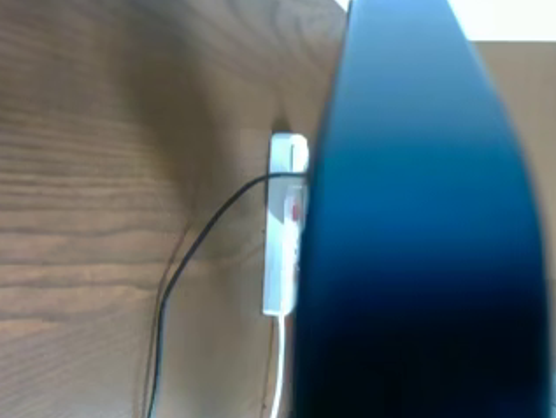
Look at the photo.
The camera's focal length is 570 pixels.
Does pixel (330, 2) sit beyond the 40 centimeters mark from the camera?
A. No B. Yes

B.

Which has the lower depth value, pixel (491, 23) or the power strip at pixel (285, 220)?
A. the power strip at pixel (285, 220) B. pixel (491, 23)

A.

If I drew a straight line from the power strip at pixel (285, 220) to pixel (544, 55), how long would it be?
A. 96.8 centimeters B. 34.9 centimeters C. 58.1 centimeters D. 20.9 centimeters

C.

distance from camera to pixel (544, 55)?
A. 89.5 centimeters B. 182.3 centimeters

A.

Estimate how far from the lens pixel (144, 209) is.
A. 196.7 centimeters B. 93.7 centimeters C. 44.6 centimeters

C.

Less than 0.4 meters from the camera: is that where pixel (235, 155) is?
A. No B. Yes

A.

